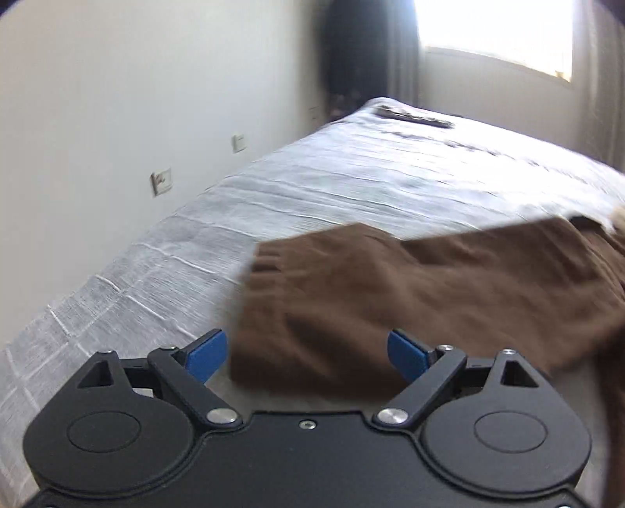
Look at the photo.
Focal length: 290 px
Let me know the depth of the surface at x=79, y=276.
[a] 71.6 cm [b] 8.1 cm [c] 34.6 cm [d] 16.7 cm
a
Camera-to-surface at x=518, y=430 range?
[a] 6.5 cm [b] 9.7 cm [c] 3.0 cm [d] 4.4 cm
d
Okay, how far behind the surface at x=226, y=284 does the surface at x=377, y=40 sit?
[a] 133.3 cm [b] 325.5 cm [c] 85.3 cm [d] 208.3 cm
a
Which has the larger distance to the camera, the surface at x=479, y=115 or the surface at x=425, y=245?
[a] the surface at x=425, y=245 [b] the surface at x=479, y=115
b
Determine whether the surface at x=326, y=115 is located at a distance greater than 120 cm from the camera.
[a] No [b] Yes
b
